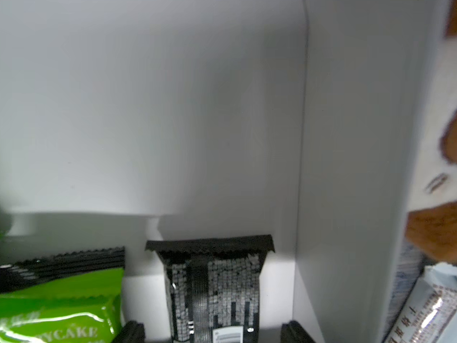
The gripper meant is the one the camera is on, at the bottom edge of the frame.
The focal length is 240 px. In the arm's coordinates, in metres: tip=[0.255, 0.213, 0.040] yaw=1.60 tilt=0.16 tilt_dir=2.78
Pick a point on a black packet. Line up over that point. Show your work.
Black packet: at (214, 268)
Going straight down, the gripper lands at: (220, 311)
Error right in the image ≈ -0.002 m
Error up in the image ≈ 0.020 m
Image right, in the arm's axes = (cos(yaw), sin(yaw)) = (cos(1.60), sin(1.60)) = (-0.029, 1.000)
Image up, in the arm's axes = (-sin(yaw), cos(yaw)) = (-1.000, -0.029)
Move = error right × image right + error up × image up = -0.002 × (-0.029, 1.000) + 0.020 × (-1.000, -0.029) = (-0.020, -0.003) m
New position = tip + move = (0.255, 0.213) + (-0.020, -0.003) = (0.235, 0.210) m
Length of the move = √((-0.020)² + (-0.003)²) = 0.02022 m
Lined up before moving (within 0.02 m)? 0.02022 ≥ 0.02, so no
